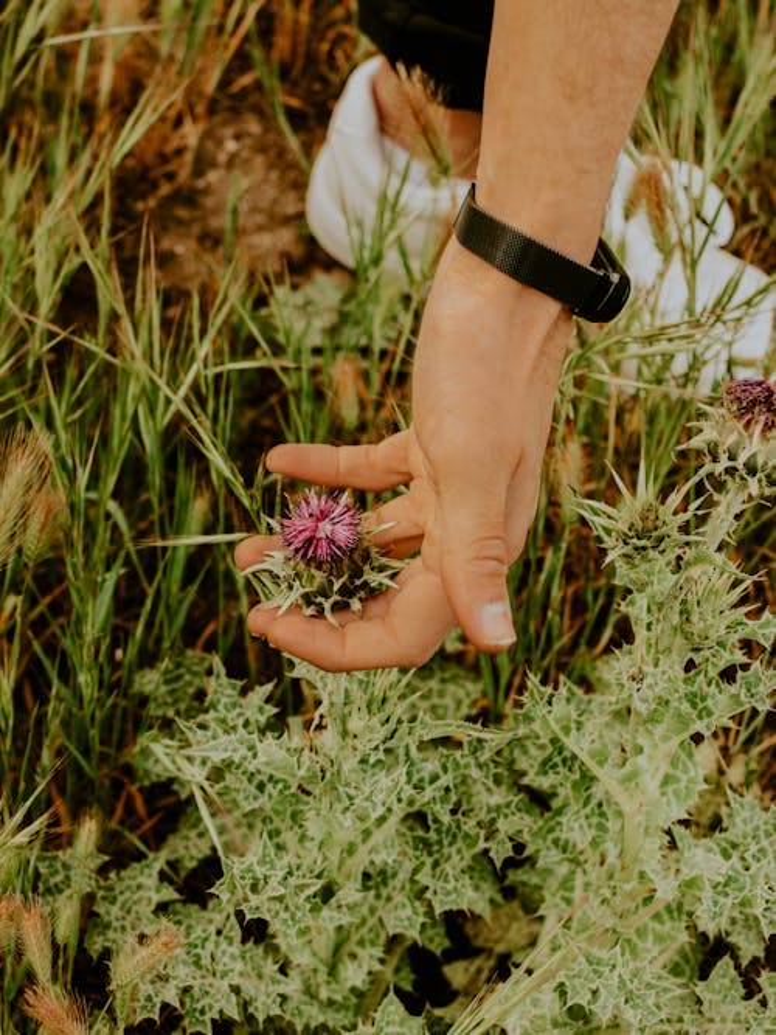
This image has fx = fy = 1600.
Measured across, the watch at 545,264 comes to 1.6 centimeters.
The camera is separated from the watch at 545,264 by 60.8 centimeters.
The length of the watch at 545,264 is about 7.2 centimeters.
